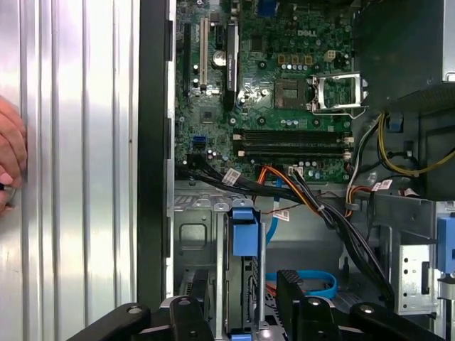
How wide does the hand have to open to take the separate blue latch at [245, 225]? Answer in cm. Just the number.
2.1
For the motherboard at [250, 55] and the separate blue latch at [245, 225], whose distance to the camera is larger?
motherboard
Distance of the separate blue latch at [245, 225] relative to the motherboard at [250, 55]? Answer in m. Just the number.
0.247
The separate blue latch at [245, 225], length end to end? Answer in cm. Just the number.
4.0
